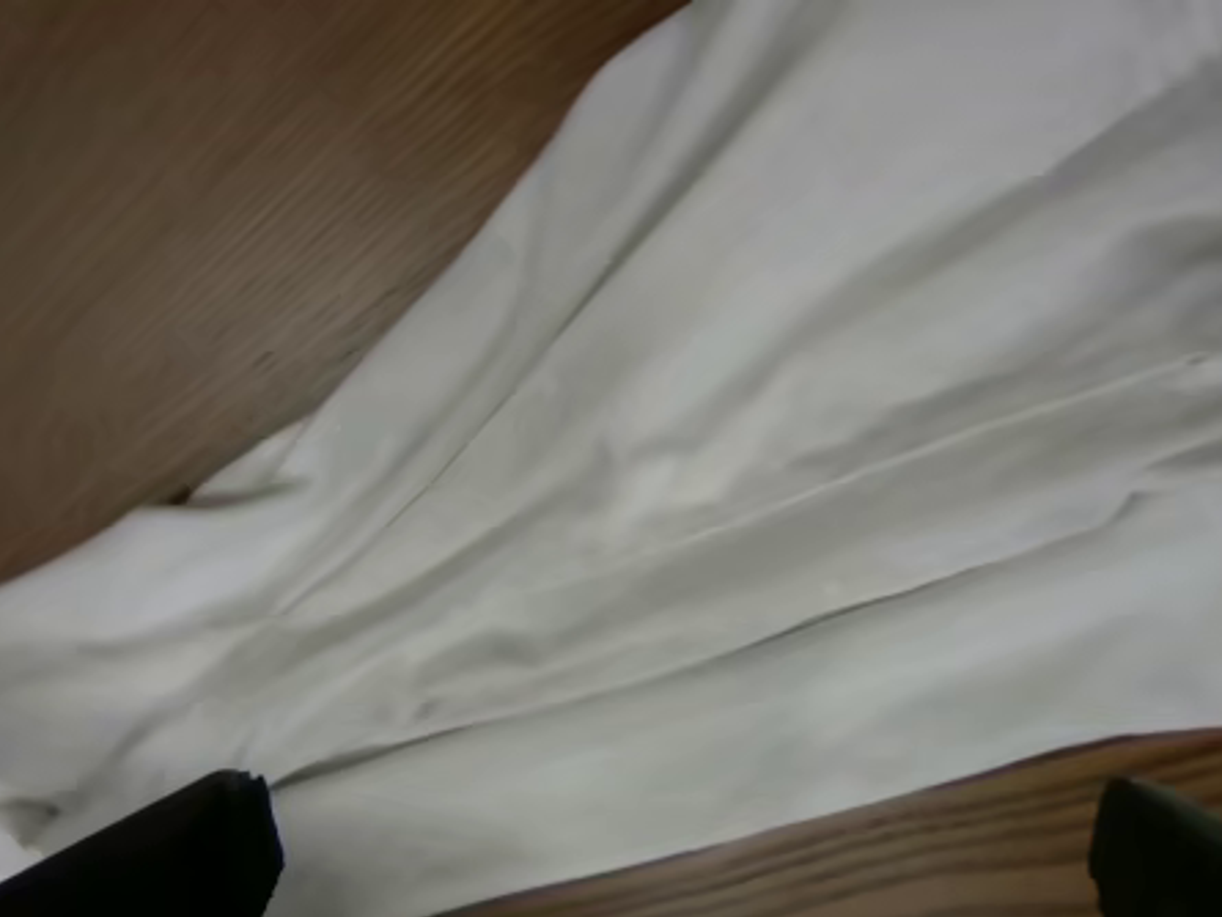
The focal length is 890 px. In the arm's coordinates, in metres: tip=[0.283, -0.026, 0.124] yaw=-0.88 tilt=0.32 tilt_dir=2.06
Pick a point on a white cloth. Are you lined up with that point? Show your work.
White cloth: pixel (847, 481)
Spot straight below the gripper: (853, 462)
Error right in the picture ≈ -0.001 m
Error up in the picture ≈ -0.004 m
Picture right, in the arm's axes = (cos(yaw), sin(yaw)) = (cos(-0.88), sin(-0.88)) = (0.637, -0.771)
Picture up, in the arm's axes = (-sin(yaw), cos(yaw)) = (0.771, 0.637)
Move = error right · picture right + error up · picture up = -0.001 · (0.637, -0.771) + (-0.004) · (0.771, 0.637) = (-0.004, -0.002) m
New position = tip + move = (0.283, -0.026) + (-0.004, -0.002) = (0.279, -0.028) m
Distance to move = √((-0.004)² + (-0.002)²) = 0.004 m
Lined up (within 0.02 m)? 0.004 < 0.02, so yes
